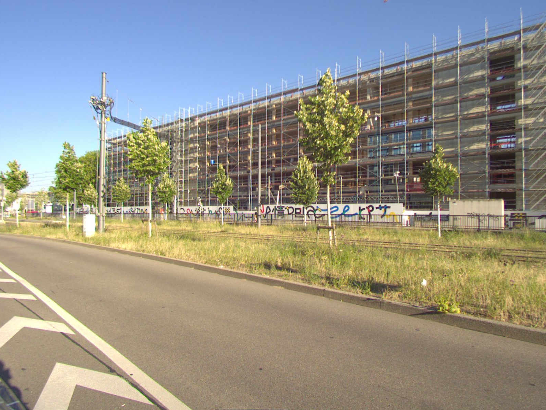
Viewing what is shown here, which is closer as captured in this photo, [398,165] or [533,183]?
[533,183]

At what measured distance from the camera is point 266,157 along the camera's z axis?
5510 cm

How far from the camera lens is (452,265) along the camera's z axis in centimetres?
994

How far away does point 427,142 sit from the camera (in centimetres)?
4150

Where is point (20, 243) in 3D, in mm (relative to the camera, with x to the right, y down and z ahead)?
(-13023, 1914, 16930)

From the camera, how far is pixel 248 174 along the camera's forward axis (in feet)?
196

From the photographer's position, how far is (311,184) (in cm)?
2887

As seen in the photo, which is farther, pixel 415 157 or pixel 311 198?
pixel 415 157

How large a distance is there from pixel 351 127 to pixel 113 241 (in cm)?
1151

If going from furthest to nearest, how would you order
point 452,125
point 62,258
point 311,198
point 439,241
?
point 452,125, point 311,198, point 439,241, point 62,258

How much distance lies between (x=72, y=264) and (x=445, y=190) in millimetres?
21676

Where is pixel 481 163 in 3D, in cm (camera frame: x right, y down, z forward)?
(2324, -450, 3935)

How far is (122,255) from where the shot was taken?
11439 mm

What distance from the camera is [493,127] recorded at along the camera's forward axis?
37148 mm

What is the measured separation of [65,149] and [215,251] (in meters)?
17.8

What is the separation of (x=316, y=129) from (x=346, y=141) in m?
0.98

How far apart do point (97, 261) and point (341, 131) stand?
27.1 ft

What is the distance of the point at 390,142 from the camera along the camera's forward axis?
148 feet

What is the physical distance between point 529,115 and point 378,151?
52.6ft

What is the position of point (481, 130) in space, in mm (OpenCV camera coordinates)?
(23314, -8119, 39418)

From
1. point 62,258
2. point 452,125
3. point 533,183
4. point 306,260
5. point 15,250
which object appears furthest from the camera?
point 452,125

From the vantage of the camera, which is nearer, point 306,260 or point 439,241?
point 306,260

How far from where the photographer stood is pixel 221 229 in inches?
1263
